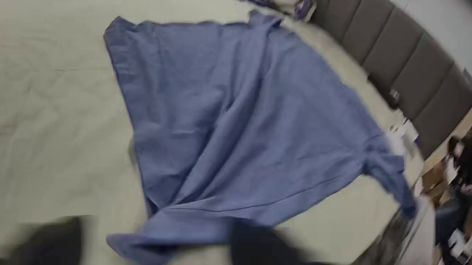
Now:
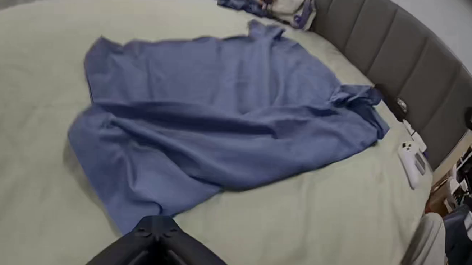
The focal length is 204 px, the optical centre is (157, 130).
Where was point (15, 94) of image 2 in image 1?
[43, 60]
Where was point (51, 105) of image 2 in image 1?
[77, 69]
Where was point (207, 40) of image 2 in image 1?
[211, 24]
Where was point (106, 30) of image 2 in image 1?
[121, 11]
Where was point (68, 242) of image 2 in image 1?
[94, 166]
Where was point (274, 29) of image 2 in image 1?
[273, 19]
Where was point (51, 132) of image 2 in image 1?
[79, 88]
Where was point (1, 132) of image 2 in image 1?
[32, 88]
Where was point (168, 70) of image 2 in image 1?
[175, 46]
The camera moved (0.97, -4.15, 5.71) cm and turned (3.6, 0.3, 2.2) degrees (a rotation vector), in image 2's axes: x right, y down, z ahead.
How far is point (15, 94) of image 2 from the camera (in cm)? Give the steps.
Match in image 1: (43, 60)
Lens distortion: too large to triangulate
Estimated depth ≈ 26.3 cm
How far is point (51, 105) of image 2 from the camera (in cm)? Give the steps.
Match in image 1: (77, 69)
Lens distortion: too large to triangulate
Estimated depth ≈ 25.2 cm
